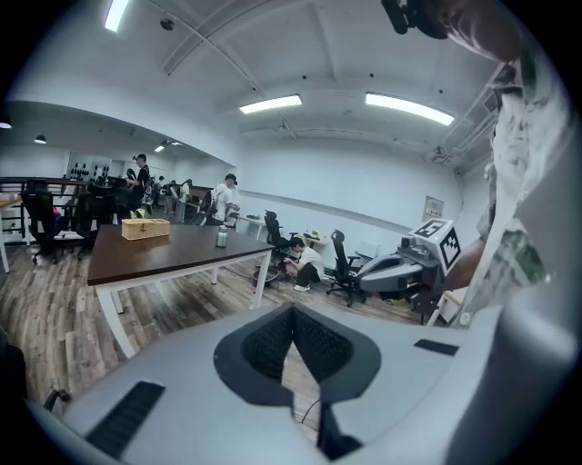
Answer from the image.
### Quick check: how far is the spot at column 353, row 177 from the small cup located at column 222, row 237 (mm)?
roughly 3001 mm

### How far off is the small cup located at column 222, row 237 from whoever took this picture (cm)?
89.0 cm, roughly.

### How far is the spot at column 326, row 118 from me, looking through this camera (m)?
I'd estimate 2.489 m.

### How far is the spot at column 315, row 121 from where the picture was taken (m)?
The camera is 2.595 m from the spot at column 315, row 121.

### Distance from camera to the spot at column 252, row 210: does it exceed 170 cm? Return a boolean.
True

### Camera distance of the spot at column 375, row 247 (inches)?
It's about 85.5 in away.

